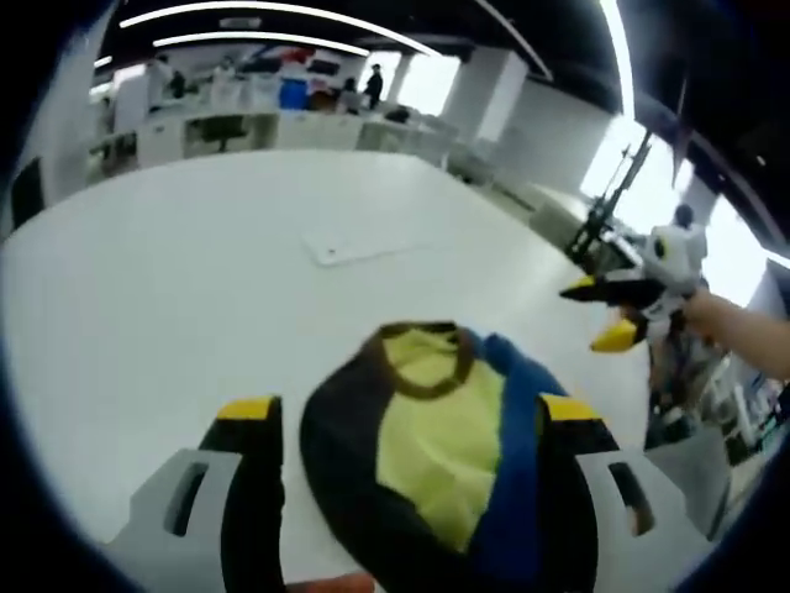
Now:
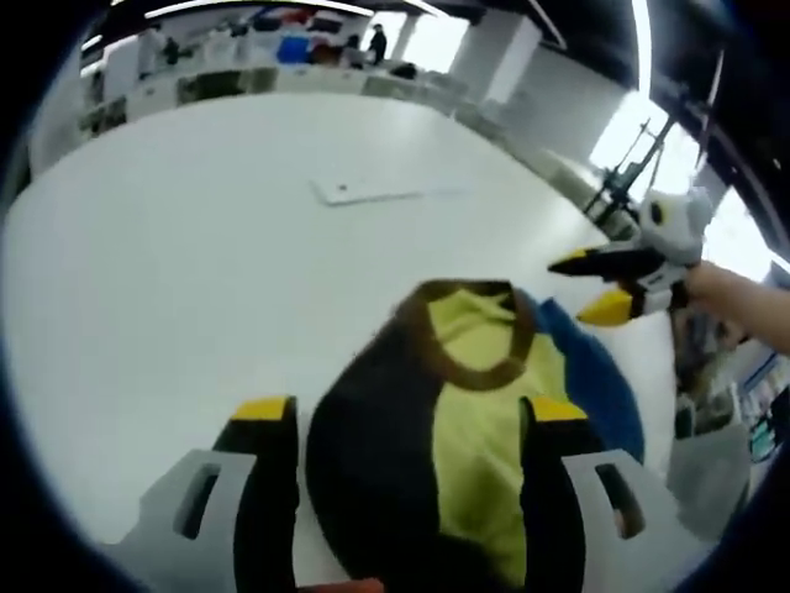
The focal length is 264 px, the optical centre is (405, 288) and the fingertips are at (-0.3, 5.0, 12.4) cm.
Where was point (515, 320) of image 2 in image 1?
[457, 350]
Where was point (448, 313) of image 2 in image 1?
[402, 346]
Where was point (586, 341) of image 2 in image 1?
[525, 364]
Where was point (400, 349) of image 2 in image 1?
[360, 372]
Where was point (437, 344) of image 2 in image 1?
[391, 368]
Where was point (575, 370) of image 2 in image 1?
[513, 387]
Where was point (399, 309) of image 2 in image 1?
[363, 345]
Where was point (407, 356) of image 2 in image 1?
[366, 377]
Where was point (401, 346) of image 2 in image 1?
[361, 371]
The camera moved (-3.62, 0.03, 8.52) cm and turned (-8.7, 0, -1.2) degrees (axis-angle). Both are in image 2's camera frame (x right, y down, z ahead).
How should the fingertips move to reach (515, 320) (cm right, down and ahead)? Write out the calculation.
Same point in image 1: (457, 350)
Lens distortion: too large to triangulate
Estimated depth ≈ 21.8 cm
Right of the camera ≈ 9.7 cm
Down from the camera ≈ 2.8 cm
From the fingertips = (right, down, depth) − fingertips = (9.7, 2.8, 21.8) − (-0.3, 5.0, 12.4) = (10.0, -2.2, 9.4) cm
Would the fingertips close on that exact spot? no
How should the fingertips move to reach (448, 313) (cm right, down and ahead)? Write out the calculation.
Same point in image 1: (402, 346)
Lens distortion: small
Corrected for the turn = (402, 346) rotated by (8.7, 0, 1.2) degrees = (401, 305)
Disparity in x = 401 − 448 = -47 px
Pixels from centre = 401 − 405 = -4 px
Depth = (focal length × move right − pixels from centre × move ahead) / disparity = (264 × (-3.62) − (-4) × 8.52) / (-47) = (-955.68 − (-34.08)) / (-47) = -921.6 / (-47) = 19.6 cm
Right of the camera = (x − centre x) × depth / focal length = (448 − 405) × 19.6 / 264 = 3.2 cm
Down from the camera = (y − centre y) × depth / focal length = (313 − 288) × 19.6 / 264 = 1.9 cm
From the fingertips = (right, down, depth) − fingertips = (3.2, 1.9, 19.6) − (-0.3, 5.0, 12.4) = (3.5, -3.1, 7.2) cm
Would the fingertips close on that exact spot? no
